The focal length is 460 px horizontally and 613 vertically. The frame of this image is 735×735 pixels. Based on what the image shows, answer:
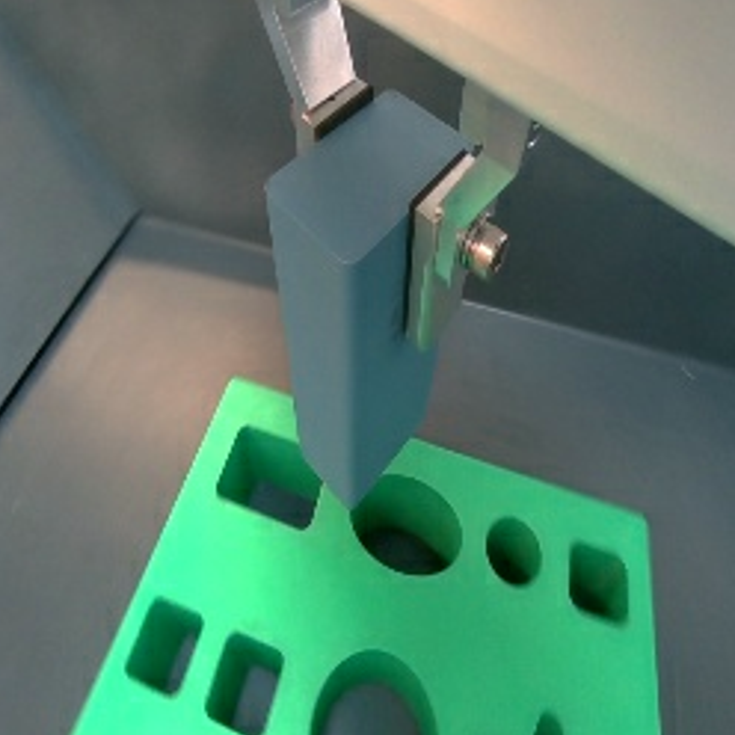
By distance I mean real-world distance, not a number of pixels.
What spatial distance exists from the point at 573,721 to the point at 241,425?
0.189 meters

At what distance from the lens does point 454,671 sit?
0.654 feet

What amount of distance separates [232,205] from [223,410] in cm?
17.8

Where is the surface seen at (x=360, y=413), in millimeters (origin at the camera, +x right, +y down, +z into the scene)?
(-2, 11, 146)

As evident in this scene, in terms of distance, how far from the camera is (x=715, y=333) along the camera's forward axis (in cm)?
33.2

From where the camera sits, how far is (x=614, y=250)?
32.4 cm

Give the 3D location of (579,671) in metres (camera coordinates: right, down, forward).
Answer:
(0.092, 0.099, 0.200)

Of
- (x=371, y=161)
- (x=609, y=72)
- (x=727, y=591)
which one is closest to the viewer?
(x=609, y=72)

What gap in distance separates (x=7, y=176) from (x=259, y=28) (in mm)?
212

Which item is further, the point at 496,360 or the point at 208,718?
the point at 496,360

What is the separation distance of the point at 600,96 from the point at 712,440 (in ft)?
1.067

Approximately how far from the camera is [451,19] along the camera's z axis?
0.257ft

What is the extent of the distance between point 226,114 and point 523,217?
0.746 ft

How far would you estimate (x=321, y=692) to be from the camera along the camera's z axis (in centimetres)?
19.6

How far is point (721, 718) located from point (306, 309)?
26.9cm

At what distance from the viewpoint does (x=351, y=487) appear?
6.82 inches

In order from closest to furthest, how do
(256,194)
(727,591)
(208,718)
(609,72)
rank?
(609,72), (208,718), (727,591), (256,194)

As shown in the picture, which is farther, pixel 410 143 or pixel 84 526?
pixel 84 526

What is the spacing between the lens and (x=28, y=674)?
239 millimetres

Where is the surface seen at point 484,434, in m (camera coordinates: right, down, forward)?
(0.079, 0.034, 0.315)

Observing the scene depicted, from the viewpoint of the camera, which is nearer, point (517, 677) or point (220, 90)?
point (517, 677)

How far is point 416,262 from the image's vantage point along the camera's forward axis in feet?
0.388

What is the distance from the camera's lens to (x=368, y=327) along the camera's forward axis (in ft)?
0.408
